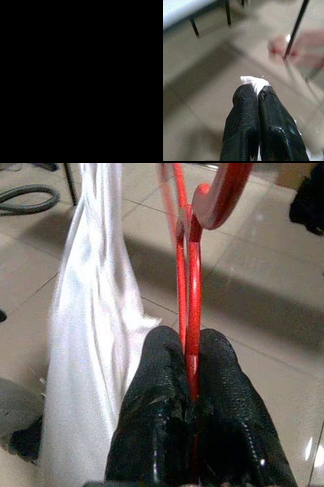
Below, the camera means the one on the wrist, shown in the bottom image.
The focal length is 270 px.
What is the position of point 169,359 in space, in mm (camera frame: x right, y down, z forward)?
(2, 9, 70)

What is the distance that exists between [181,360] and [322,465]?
35.61 inches

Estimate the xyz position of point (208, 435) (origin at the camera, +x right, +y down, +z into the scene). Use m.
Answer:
(0.011, 0.025, 0.062)

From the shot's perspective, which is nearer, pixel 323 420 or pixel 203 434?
pixel 203 434

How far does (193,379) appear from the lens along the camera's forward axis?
76 mm

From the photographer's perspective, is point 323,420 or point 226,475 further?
point 323,420

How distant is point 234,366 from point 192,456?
25 millimetres

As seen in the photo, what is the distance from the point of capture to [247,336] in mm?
971

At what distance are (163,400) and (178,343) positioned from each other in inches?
0.98

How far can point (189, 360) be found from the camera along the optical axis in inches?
3.10

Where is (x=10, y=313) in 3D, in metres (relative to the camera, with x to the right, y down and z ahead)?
(-0.572, -0.044, 1.019)

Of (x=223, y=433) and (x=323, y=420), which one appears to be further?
(x=323, y=420)

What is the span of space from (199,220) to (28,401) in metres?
0.445

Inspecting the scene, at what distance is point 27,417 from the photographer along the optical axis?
1.413 ft

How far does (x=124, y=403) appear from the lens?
6.4 cm

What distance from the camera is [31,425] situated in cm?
45.9

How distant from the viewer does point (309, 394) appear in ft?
2.838

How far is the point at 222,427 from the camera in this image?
0.192 feet

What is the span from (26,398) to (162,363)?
426mm

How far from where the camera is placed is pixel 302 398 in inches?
33.75
